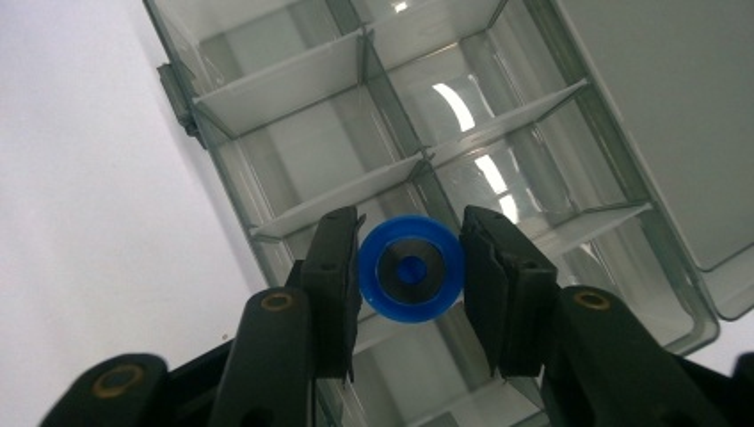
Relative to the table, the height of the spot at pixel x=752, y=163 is 0.0 cm.
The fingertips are 5.4 cm off the table.
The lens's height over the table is 16.6 cm.
